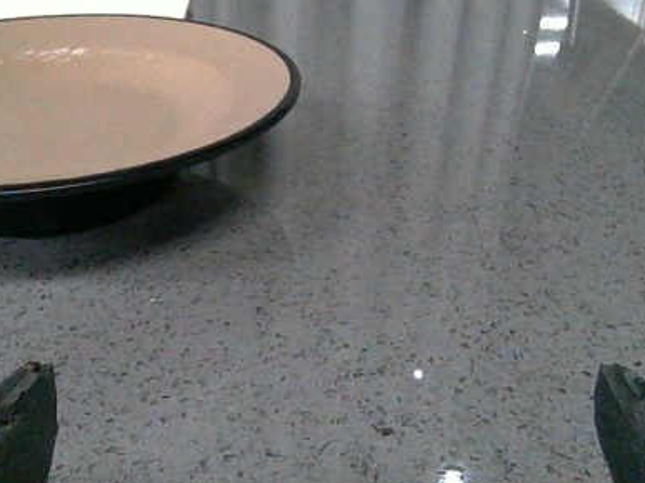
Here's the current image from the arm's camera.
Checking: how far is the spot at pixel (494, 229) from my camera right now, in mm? Approx. 274 millimeters
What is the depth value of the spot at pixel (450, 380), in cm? Approx. 19.4 centimeters
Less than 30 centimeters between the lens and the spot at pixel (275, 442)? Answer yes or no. Yes
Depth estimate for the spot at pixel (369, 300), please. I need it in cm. Approx. 22.6 centimeters
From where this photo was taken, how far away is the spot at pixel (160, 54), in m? Approx. 0.345 meters
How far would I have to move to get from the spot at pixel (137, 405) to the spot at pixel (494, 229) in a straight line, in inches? Approx. 6.4 inches
